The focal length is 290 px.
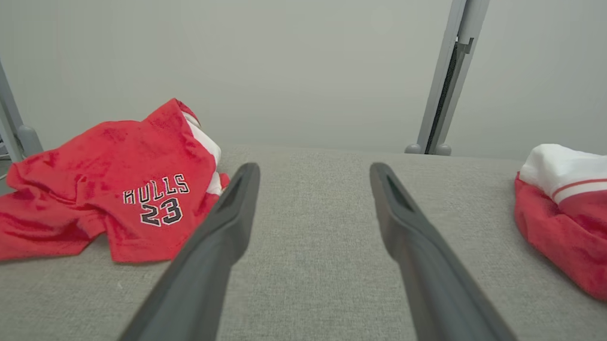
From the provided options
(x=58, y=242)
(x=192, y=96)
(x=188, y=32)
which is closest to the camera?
(x=58, y=242)

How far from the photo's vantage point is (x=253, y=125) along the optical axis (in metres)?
0.723

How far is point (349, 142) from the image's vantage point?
0.729 m

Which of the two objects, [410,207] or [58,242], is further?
[58,242]

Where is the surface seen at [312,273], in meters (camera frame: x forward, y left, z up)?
(0.225, -0.007, -0.080)

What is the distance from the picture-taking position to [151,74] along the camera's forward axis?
2.211 ft

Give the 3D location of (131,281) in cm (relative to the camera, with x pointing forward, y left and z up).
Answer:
(21.6, 12.4, -8.1)

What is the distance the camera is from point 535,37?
0.592 m

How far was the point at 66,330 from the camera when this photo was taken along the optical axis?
0.609ft

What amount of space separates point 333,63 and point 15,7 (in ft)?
2.223

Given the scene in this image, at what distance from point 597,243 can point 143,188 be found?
39.0cm

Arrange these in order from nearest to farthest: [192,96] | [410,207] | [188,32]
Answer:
1. [410,207]
2. [188,32]
3. [192,96]

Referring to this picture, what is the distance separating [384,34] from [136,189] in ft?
1.817

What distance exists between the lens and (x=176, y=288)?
0.065 m

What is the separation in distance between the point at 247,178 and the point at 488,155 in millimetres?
819

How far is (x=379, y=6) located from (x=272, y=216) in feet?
1.703

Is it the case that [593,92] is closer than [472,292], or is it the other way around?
[472,292]

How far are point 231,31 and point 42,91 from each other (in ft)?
1.570

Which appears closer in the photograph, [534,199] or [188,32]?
[534,199]

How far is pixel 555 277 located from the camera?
22.0cm

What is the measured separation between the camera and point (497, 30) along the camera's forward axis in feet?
1.952

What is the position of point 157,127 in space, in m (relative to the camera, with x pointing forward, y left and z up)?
(0.347, 0.167, 0.049)

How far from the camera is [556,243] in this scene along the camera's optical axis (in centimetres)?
21.9
